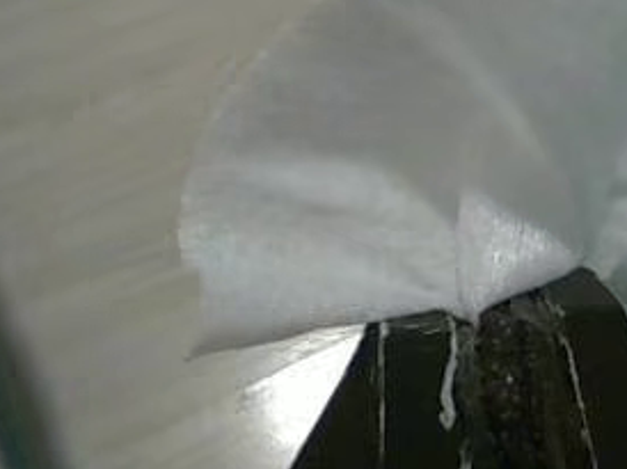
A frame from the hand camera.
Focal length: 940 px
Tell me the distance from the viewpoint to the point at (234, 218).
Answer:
3.8 inches
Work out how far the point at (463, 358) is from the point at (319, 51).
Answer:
1.5 inches
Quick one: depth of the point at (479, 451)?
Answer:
2.7 inches
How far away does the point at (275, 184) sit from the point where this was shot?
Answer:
3.8 inches
